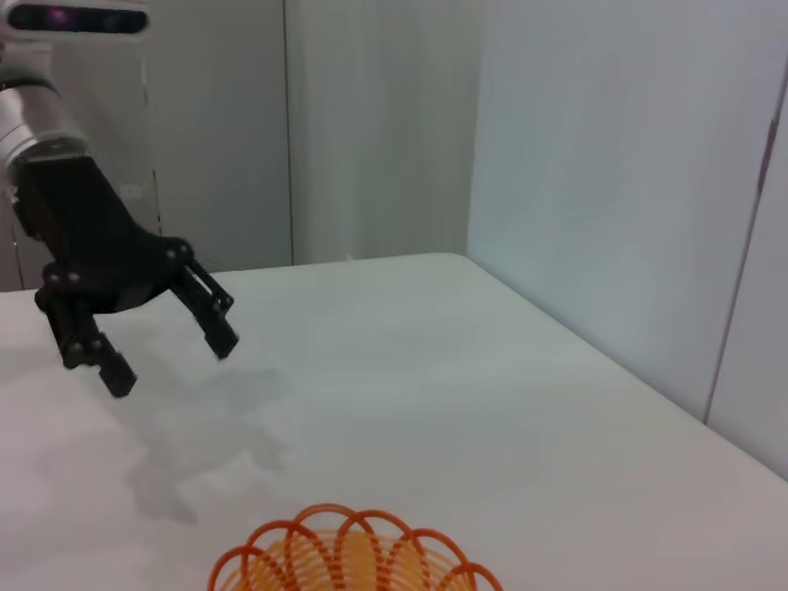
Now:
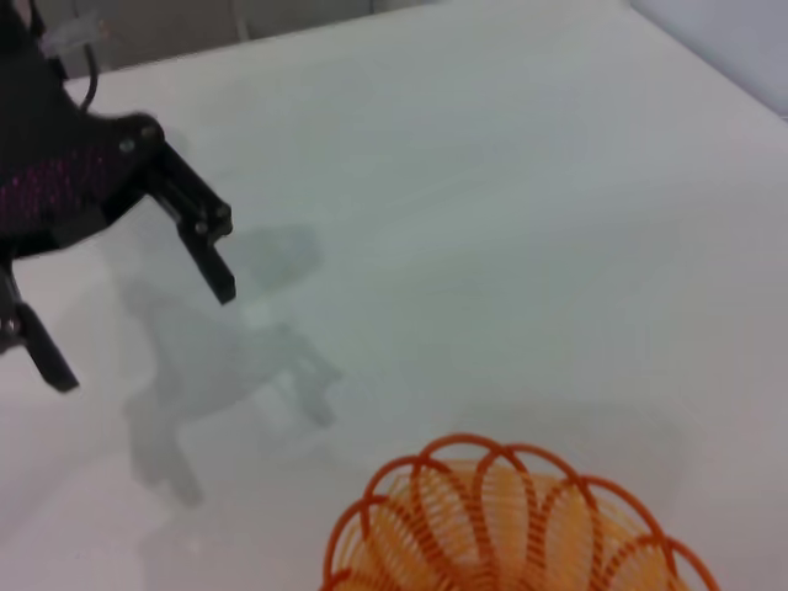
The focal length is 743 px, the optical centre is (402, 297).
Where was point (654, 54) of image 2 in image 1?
[506, 304]
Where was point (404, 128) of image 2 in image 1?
[308, 337]
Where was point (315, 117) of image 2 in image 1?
[235, 325]
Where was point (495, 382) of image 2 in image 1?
[363, 511]
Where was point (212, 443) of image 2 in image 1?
[115, 547]
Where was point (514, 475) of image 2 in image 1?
[365, 538]
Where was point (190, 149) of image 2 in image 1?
[125, 340]
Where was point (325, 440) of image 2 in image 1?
[215, 547]
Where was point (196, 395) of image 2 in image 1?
[106, 512]
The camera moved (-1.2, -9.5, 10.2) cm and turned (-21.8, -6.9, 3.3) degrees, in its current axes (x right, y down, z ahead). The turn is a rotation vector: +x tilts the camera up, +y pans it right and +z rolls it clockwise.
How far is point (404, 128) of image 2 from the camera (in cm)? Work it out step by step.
Match in image 1: (308, 337)
Lens distortion: small
Without the rotation = (308, 337) rotated by (21.8, 6.9, -3.3) degrees = (391, 49)
Shift in y = 49 - 128 = -79 px
Pixels from centre = 49 - 297 = -248 px
Depth = (focal length · move down - pixels from centre · move ahead) / shift = (743 · (-9.5) - (-248) · 10.2) / (-79) = (-7058.5 - (-2529.6)) / (-79) = -4528.9 / (-79) = 57.3 cm
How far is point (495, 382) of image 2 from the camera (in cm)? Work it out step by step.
Match in image 1: (363, 511)
Lens distortion: small
Without the rotation = (363, 511) rotated by (21.8, 6.9, -3.3) degrees = (457, 222)
Shift in y = 222 - 382 = -160 px
Pixels from centre = 222 - 297 = -75 px
Depth = (focal length · move down - pixels from centre · move ahead) / shift = (743 · (-9.5) - (-75) · 10.2) / (-160) = (-7058.5 - (-765)) / (-160) = -6293.5 / (-160) = 39.3 cm
